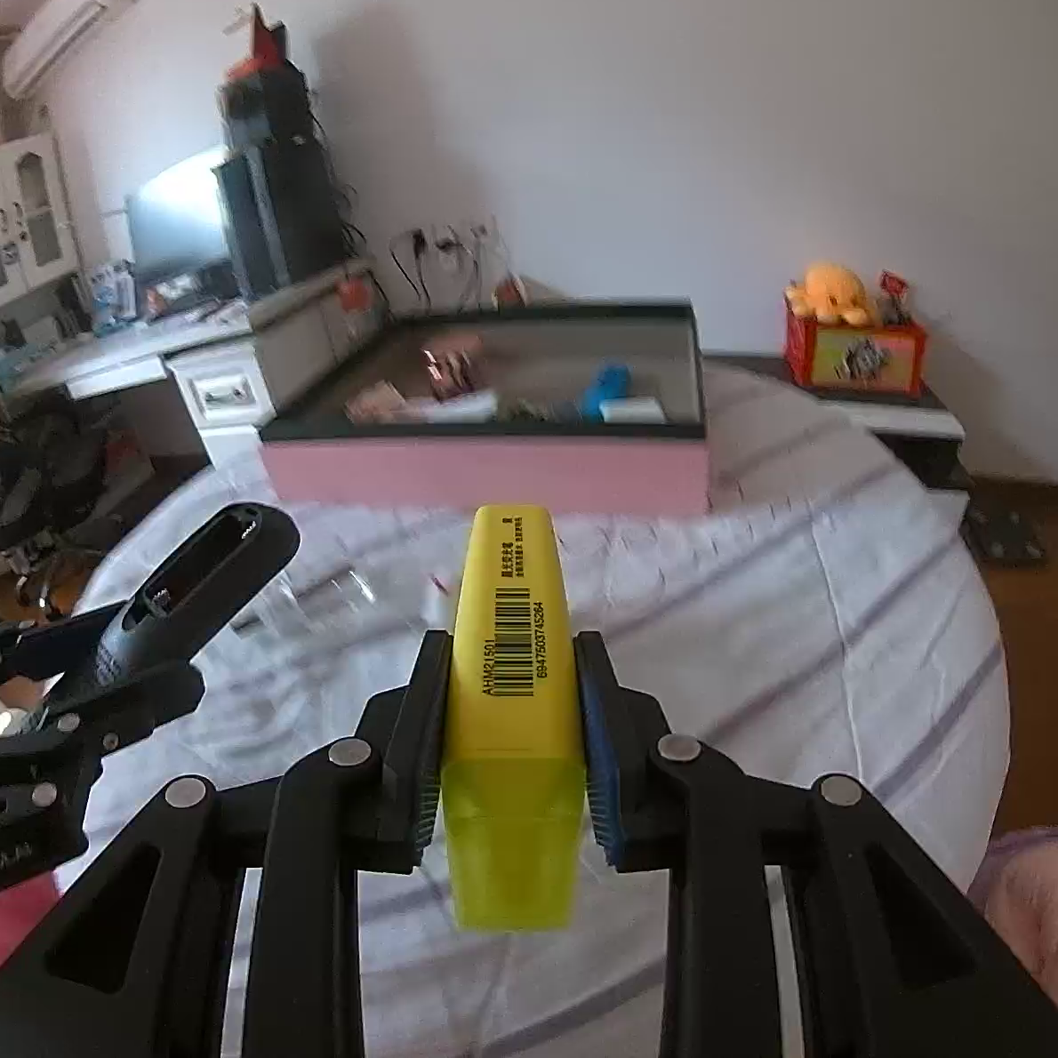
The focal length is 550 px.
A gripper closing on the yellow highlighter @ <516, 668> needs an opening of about 0.023 m.
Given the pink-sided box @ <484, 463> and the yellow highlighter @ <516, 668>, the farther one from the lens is the pink-sided box.
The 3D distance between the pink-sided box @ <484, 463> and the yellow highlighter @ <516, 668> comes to 0.204 m.
